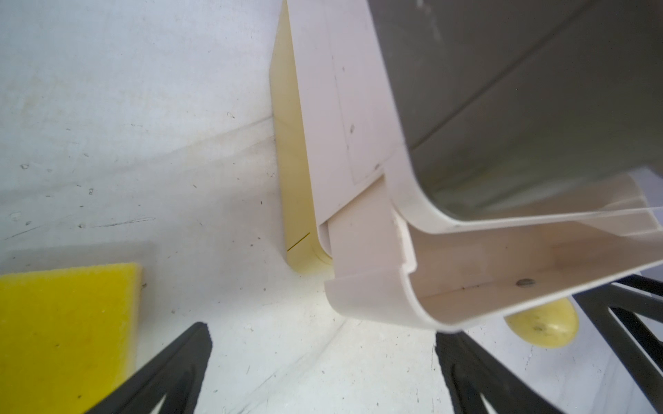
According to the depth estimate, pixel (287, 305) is 0.177 meters from the camera.
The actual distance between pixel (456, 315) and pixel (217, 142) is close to 0.198 meters.
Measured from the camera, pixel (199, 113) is 0.198 meters away.
